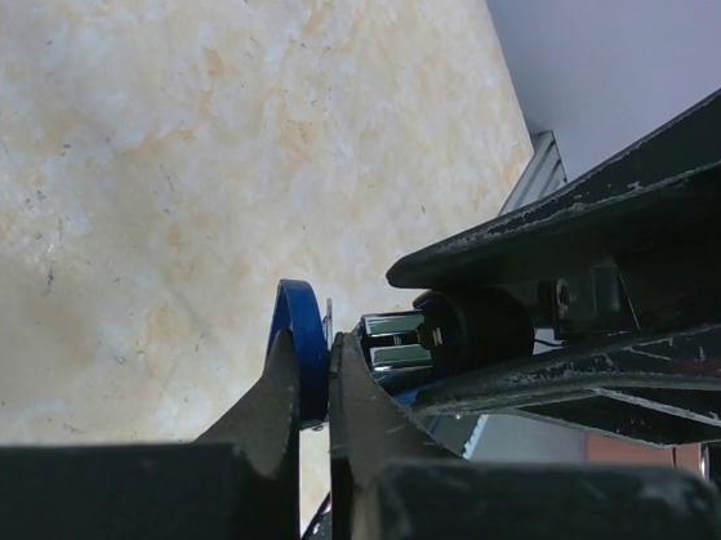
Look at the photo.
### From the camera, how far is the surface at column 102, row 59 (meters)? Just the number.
0.277

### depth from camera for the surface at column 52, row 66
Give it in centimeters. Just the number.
25.6

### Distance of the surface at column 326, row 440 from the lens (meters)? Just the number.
0.389

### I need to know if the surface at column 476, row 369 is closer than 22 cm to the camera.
yep

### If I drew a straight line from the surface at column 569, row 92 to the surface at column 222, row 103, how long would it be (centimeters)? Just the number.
54.8

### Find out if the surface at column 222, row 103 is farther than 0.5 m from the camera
nope

